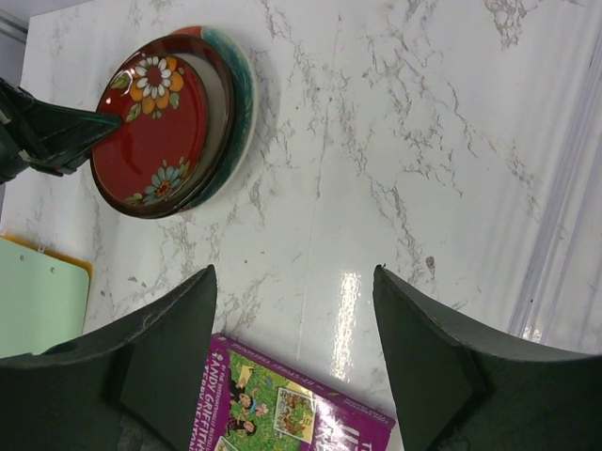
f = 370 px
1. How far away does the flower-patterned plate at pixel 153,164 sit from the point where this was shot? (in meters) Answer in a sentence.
Seen from the camera, the flower-patterned plate at pixel 153,164 lies at a depth of 0.385 meters.
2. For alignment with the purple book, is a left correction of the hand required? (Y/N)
Y
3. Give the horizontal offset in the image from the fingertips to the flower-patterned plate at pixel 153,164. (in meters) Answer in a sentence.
Seen from the wrist camera, the flower-patterned plate at pixel 153,164 is offset from the fingertips by 0.149 meters to the left.
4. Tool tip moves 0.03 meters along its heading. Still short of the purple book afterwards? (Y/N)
N
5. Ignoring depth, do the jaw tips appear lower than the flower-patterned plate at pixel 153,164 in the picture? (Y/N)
Y.
